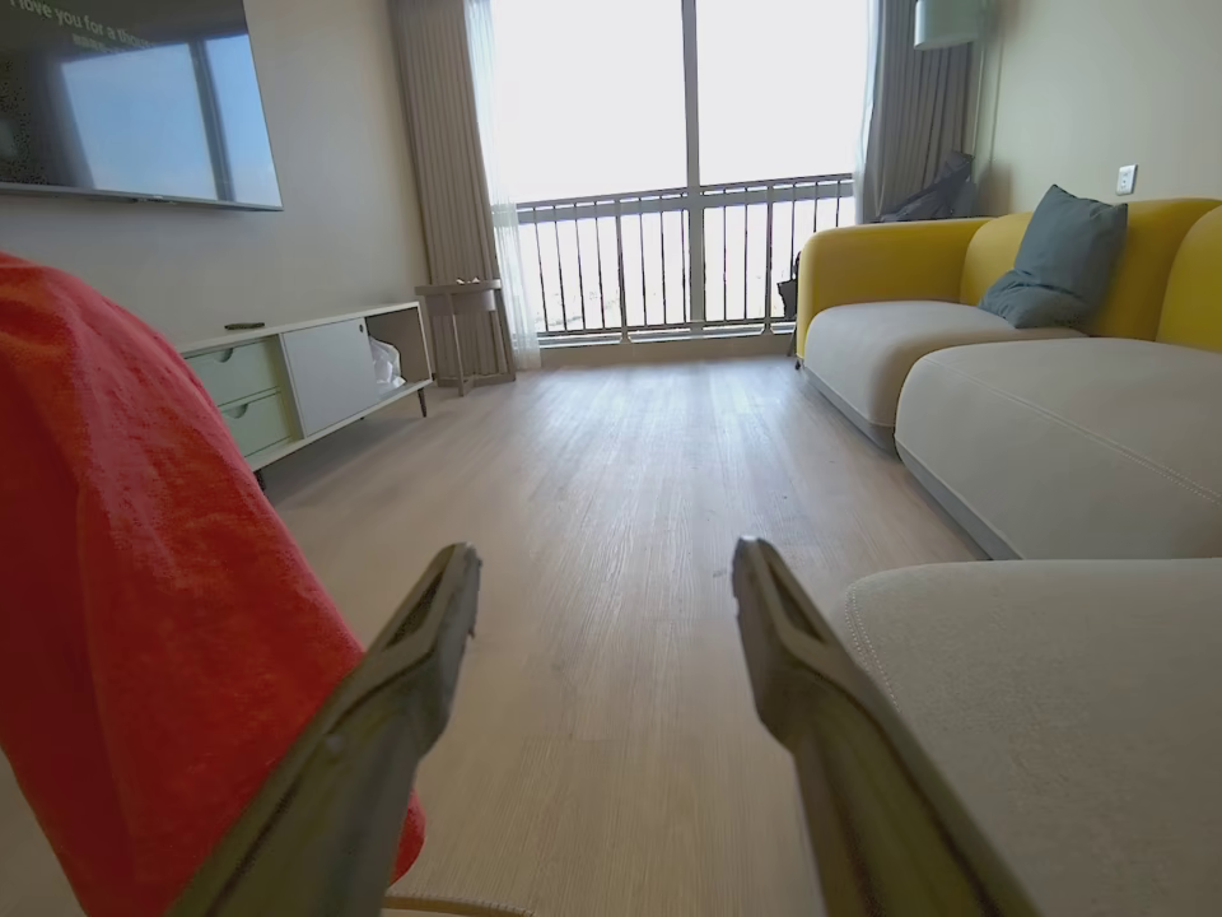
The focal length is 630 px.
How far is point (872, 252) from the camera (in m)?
2.633
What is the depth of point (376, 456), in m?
2.294
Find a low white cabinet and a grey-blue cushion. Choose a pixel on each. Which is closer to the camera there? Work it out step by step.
Low white cabinet: at (320, 376), depth ≈ 201.0 cm
Grey-blue cushion: at (1053, 256), depth ≈ 167.3 cm
Compare the depths: 167.3 < 201.0
Closer to the camera: grey-blue cushion
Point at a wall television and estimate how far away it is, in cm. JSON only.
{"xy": [79, 101], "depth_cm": 155.6}
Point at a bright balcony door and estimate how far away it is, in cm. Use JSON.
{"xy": [677, 167], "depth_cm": 375.1}
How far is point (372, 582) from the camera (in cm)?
135.6
